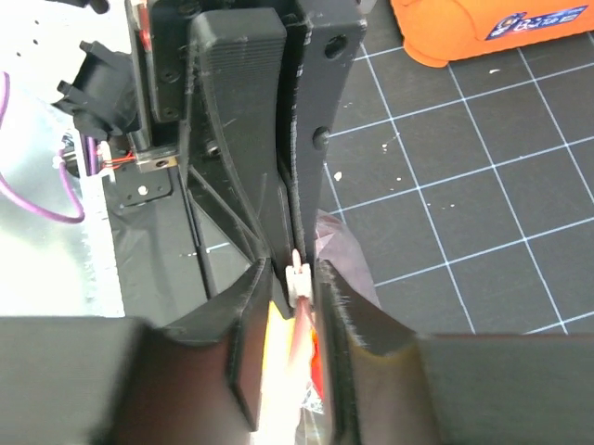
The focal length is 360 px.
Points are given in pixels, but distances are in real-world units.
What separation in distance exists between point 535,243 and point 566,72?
25.7cm

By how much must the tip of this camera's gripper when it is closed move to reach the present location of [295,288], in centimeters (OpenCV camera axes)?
(0.2, 1.0, 0.1)

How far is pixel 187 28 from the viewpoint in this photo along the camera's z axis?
97 mm

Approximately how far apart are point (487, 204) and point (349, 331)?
0.465 metres

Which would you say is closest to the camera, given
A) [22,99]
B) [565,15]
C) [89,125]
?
[89,125]

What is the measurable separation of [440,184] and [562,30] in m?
0.262

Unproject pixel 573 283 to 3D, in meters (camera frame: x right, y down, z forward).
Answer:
(0.344, 0.077, 0.451)

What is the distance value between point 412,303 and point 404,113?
10.12 inches

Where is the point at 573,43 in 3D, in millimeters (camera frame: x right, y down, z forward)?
(398, -260, 522)

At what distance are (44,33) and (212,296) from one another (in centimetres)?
31.7

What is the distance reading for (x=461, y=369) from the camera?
0.032 m

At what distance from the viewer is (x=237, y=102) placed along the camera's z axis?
4.17 inches

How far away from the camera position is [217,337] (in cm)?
6.5

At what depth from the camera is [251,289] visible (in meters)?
0.104

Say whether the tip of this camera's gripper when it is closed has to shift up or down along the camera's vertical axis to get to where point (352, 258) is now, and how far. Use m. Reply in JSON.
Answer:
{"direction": "down", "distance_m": 0.027}

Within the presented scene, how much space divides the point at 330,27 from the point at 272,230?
0.071 metres

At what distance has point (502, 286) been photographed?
1.481 ft

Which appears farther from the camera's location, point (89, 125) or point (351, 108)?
point (351, 108)

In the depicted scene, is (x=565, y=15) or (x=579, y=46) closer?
(x=565, y=15)

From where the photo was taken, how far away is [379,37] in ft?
1.729

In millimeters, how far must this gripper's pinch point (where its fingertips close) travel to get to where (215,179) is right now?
50

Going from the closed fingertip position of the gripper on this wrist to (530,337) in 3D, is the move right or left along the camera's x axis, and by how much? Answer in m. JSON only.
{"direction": "right", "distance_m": 0.025}

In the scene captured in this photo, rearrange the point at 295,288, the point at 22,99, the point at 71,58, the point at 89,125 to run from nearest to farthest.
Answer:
the point at 295,288 → the point at 71,58 → the point at 89,125 → the point at 22,99

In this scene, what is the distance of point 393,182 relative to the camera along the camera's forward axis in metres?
0.481

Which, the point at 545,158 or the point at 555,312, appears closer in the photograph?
the point at 555,312

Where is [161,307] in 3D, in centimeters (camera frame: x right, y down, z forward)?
(-16.9, 10.6, 44.8)

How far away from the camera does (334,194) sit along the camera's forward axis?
1.570 ft
